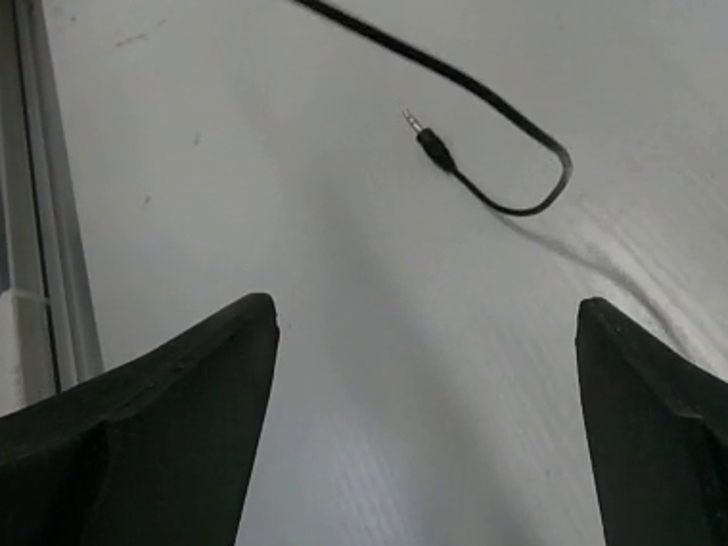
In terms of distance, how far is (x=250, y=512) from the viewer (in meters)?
0.29

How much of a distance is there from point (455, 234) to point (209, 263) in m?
0.13

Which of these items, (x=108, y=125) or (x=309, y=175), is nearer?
(x=309, y=175)

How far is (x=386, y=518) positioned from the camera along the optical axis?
0.846 feet

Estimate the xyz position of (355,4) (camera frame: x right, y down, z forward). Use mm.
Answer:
(-5, -138, 381)

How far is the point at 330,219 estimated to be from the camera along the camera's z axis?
12.90 inches

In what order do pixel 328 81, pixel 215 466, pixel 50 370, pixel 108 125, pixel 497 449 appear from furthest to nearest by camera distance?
pixel 108 125
pixel 50 370
pixel 328 81
pixel 497 449
pixel 215 466

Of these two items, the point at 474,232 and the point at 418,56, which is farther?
the point at 418,56

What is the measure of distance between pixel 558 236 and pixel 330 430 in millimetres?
109

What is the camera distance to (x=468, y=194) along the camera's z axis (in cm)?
29.3

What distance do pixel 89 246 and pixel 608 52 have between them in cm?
28.4

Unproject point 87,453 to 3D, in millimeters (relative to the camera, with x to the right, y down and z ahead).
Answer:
(-27, 18, 80)

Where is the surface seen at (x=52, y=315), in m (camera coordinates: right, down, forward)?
(-0.158, 0.021, 0.408)

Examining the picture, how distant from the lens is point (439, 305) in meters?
0.28

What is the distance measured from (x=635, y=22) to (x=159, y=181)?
9.88 inches

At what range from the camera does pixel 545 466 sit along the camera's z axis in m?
0.23

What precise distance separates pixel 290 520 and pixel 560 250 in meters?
0.14

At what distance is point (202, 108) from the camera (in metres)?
0.41

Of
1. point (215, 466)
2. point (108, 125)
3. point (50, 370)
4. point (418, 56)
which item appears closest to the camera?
point (215, 466)

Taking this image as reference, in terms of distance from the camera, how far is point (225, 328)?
124 millimetres

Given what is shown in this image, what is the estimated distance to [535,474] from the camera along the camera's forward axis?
23.5 centimetres

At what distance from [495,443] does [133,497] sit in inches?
6.84
